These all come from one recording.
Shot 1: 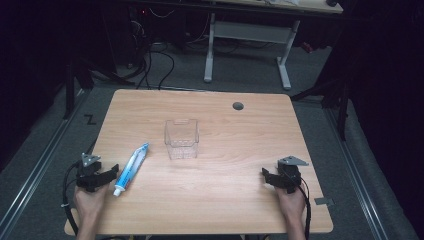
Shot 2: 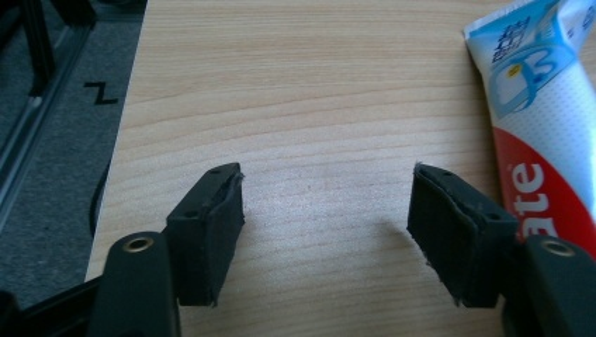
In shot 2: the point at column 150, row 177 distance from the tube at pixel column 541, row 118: 13.8 cm
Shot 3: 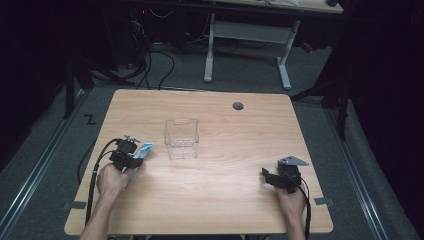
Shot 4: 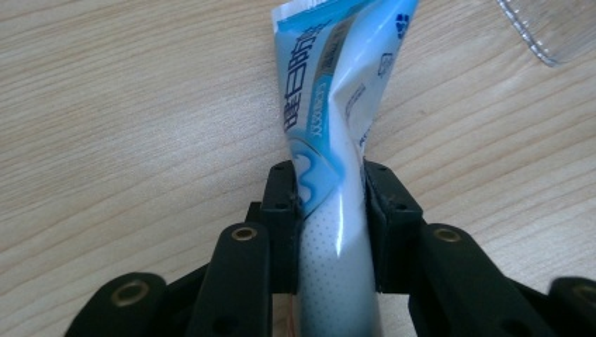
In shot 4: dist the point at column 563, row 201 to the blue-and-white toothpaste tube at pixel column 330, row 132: 10.1 cm
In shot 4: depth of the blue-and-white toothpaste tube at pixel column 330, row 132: 8.1 cm
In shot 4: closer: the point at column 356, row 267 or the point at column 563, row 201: the point at column 356, row 267
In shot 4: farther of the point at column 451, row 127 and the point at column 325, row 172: the point at column 451, row 127
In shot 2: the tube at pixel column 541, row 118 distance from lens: 9.7 cm
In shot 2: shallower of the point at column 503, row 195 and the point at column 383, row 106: the point at column 503, row 195
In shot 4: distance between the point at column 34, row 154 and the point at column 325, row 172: 12.2 cm
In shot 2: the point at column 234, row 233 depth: 9.0 cm
